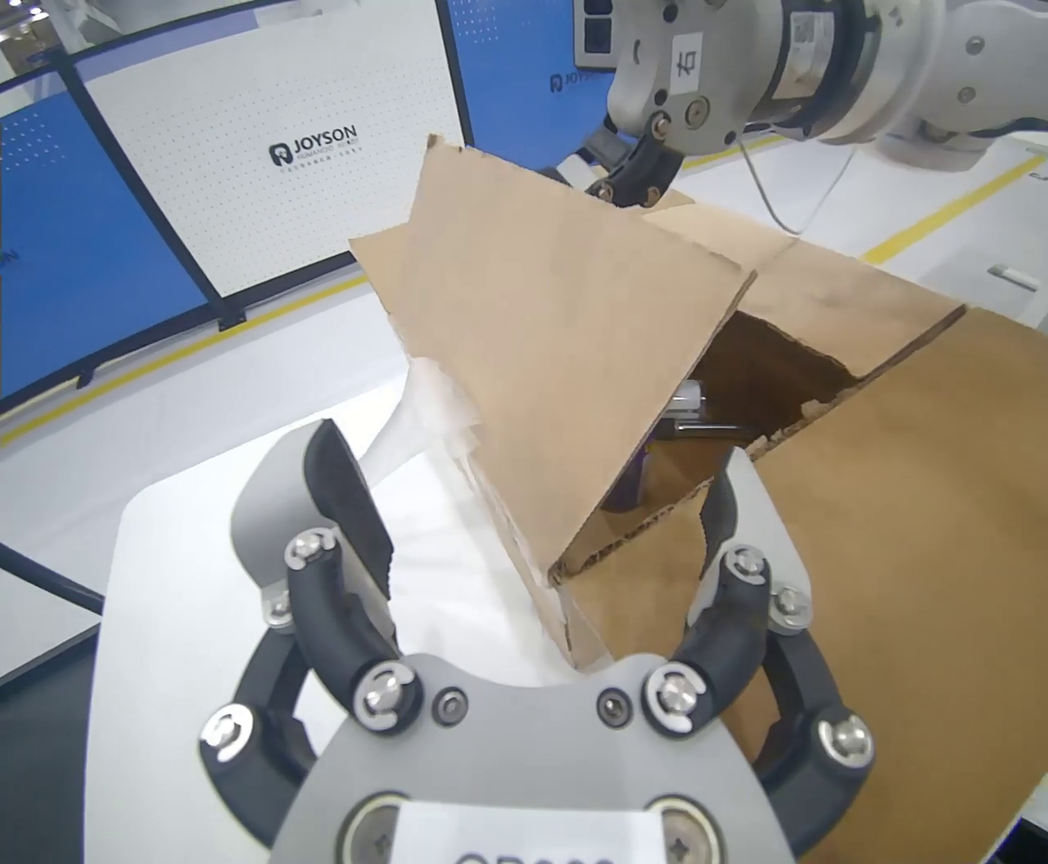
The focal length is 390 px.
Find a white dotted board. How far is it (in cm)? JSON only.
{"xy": [198, 118], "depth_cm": 146.9}
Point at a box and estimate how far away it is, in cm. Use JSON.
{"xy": [893, 412], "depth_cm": 17.3}
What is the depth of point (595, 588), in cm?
14.4
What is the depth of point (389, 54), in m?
1.671
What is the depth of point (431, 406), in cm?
19.8
